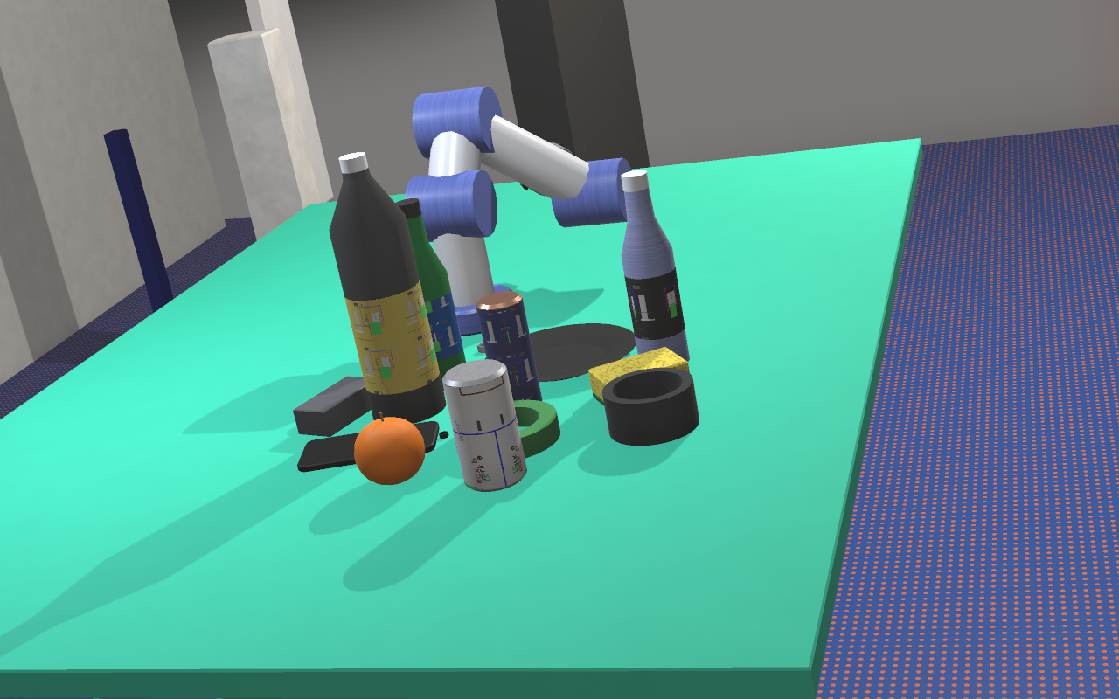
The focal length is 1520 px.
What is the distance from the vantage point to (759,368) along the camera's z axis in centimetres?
173.2

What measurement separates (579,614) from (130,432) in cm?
84.0

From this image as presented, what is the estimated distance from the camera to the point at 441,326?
1.818m

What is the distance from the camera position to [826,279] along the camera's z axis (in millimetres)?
1983

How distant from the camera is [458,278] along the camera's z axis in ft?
6.622

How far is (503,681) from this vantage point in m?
1.225

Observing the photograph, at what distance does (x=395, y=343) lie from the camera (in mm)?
1727

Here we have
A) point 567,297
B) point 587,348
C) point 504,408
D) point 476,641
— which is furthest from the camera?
point 567,297

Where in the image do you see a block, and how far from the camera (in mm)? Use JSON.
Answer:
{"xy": [333, 408], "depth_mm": 1768}

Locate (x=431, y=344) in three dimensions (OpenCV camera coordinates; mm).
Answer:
(-148, -6, 1764)

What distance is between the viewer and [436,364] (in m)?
1.776

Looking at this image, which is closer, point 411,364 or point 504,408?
point 504,408

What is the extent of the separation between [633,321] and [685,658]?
649mm

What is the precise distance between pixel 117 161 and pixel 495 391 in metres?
3.676

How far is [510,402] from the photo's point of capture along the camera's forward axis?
153.0cm

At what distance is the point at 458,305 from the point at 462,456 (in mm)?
521

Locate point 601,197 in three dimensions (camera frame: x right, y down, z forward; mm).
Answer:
(58, -209, 2082)

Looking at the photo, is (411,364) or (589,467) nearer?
(589,467)
